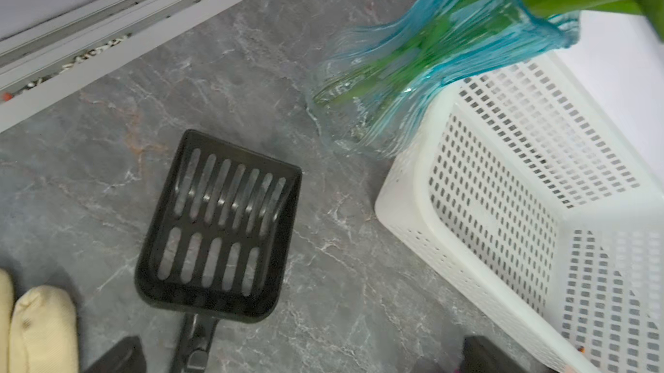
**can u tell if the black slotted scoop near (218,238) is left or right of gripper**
left

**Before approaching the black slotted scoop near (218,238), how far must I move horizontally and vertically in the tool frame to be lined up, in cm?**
6.3 left and 7.5 down

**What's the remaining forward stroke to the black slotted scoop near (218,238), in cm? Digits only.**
14.4

